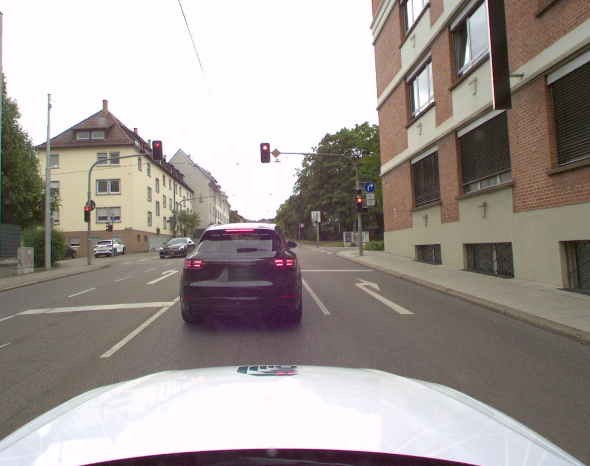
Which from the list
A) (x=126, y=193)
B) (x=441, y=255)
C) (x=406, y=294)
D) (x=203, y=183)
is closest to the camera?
(x=406, y=294)

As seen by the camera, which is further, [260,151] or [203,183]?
[203,183]

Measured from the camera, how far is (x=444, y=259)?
45.3 feet

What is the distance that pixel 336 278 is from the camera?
38.5 feet

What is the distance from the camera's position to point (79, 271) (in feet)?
51.7

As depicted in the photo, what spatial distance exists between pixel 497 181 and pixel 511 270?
2.49m

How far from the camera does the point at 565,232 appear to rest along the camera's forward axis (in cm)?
842

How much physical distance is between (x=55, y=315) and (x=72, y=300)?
1.80 metres

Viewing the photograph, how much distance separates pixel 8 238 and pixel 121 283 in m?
11.3

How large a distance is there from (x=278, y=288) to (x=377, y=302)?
3.13 m

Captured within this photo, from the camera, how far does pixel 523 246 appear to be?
9.70 meters

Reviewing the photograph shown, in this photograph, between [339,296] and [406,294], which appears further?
[406,294]

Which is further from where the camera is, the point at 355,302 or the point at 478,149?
the point at 478,149

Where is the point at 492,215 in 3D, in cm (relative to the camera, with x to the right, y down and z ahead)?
(549, -50, 1088)

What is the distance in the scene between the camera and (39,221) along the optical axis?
20225mm

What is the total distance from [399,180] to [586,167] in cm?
1021

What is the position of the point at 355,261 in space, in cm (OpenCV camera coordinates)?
(273, 132, 1737)

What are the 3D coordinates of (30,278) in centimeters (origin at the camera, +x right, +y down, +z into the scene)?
(-1010, 172, 1306)

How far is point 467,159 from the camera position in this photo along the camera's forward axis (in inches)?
489

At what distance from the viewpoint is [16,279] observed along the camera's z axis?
12.7 m

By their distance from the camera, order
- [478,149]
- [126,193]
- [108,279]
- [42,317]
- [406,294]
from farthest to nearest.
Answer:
[126,193], [108,279], [478,149], [406,294], [42,317]

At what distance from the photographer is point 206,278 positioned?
535 centimetres

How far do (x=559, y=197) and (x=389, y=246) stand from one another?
36.9 ft
